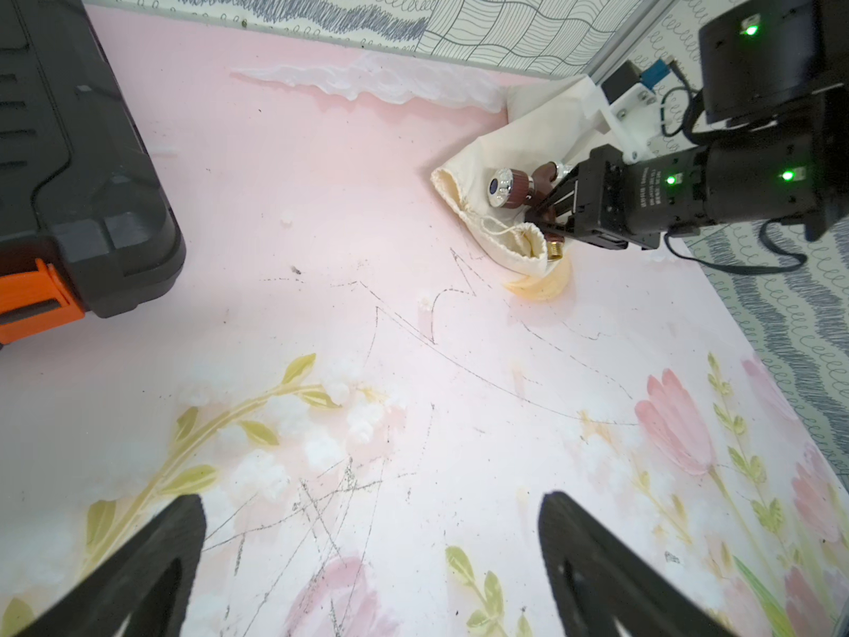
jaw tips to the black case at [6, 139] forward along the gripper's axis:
120mm
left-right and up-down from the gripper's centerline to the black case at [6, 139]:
170mm to the left and 80mm up
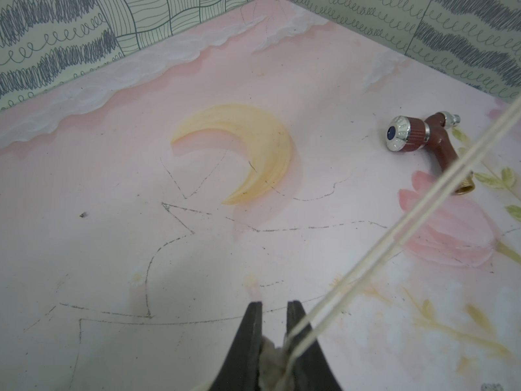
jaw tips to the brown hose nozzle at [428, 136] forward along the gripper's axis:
194mm
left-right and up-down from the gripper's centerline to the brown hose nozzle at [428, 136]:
182mm to the right and 25mm up
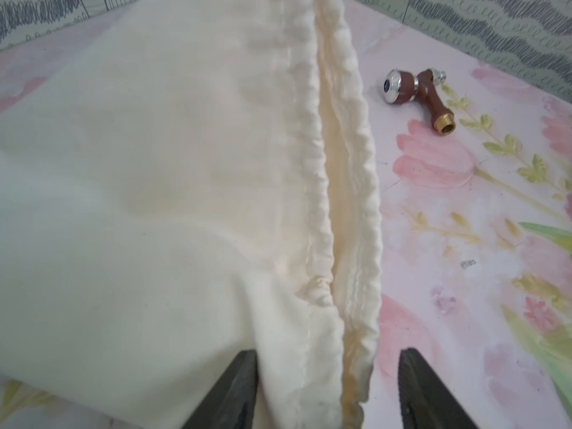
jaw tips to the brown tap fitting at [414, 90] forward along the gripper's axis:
335mm
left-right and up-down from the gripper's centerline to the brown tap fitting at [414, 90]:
114mm to the right and 41mm up
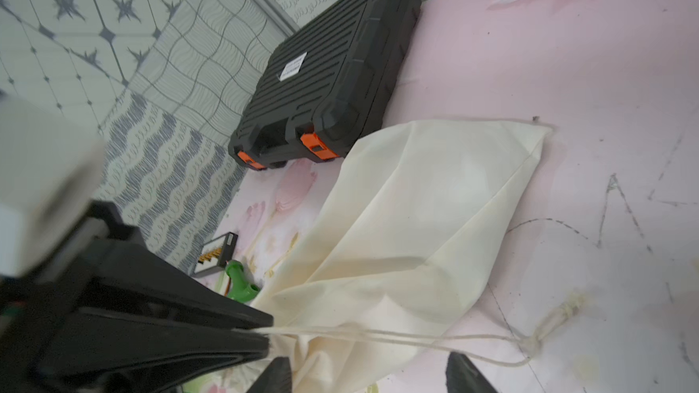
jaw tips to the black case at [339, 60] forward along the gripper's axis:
347mm
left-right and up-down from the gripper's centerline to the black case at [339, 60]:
39mm to the left and 105mm up
